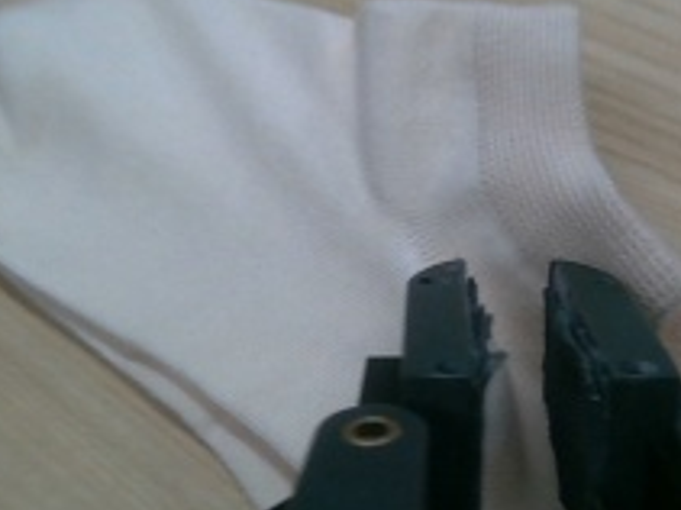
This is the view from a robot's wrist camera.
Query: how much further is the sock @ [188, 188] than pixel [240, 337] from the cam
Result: 2.7 centimetres
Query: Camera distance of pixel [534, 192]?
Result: 9.9 centimetres
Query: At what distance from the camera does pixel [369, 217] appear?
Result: 11.5 centimetres
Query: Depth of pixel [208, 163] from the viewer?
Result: 14.2 centimetres
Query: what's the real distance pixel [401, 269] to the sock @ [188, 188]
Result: 5.2 centimetres
